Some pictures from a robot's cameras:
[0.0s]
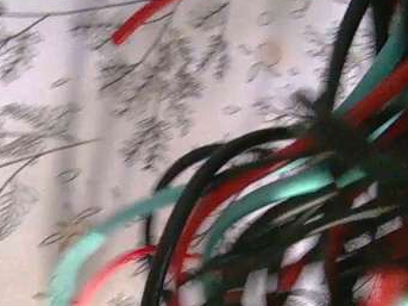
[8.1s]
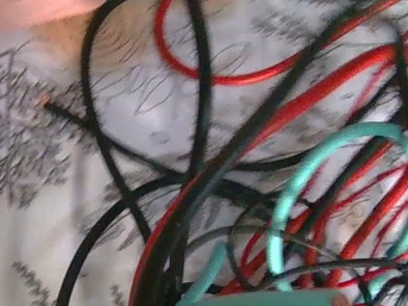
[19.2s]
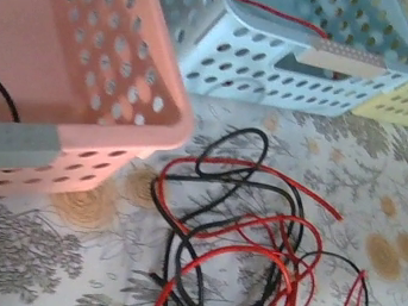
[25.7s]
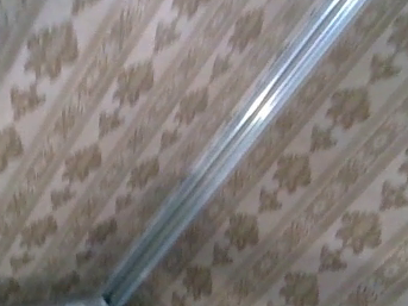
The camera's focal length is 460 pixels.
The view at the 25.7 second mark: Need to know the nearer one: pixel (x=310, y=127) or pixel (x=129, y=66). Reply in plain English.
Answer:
The closer one is pixel (x=129, y=66).
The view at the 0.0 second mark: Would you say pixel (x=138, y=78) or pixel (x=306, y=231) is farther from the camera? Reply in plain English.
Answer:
Pixel (x=138, y=78) is deeper.
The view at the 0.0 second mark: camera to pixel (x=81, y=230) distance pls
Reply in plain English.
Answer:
The depth is 4.9 inches.
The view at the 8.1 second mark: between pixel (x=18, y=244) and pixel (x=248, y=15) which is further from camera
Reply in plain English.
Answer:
Pixel (x=248, y=15) sits farther back.
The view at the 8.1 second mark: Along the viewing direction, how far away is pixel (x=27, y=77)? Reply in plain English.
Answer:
Maybe 5.4 inches.
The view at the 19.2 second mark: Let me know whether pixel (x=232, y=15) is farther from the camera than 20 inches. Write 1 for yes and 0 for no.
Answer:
0
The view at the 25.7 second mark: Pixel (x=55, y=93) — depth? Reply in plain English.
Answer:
That's 20.8 inches.
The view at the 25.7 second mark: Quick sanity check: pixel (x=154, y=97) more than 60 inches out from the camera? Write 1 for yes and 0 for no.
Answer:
0
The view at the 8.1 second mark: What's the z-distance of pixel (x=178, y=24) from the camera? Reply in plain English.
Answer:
6.4 inches, roughly.
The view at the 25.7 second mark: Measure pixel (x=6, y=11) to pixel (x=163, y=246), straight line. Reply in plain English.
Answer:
Just about 22.9 inches.
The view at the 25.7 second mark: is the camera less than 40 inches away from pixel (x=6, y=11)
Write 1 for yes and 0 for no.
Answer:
1
